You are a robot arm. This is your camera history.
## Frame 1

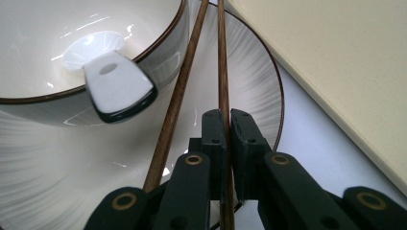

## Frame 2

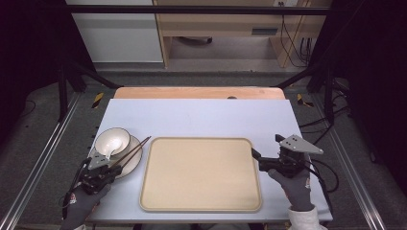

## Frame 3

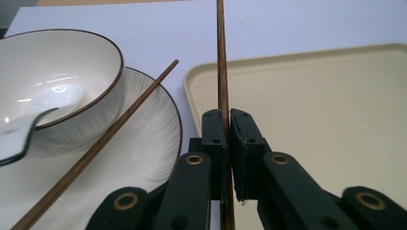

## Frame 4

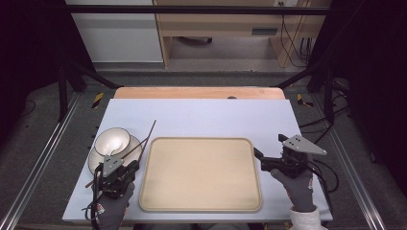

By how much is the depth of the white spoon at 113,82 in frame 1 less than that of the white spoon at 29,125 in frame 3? 4.6 cm
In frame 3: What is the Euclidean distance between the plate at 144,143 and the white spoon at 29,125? ~9.3 cm
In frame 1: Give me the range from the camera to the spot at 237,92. ~14.8 cm
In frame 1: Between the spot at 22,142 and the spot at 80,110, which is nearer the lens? The spot at 80,110
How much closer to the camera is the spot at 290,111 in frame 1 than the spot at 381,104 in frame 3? 10.3 cm
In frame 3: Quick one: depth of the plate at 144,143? ~18.8 cm
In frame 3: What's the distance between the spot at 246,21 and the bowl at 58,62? ~29.1 cm
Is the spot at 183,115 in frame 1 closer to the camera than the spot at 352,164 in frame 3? Yes
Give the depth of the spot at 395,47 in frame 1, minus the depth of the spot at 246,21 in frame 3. -19.2 cm
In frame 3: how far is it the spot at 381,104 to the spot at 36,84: ~37.0 cm
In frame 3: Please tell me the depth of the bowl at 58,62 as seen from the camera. ~18.4 cm
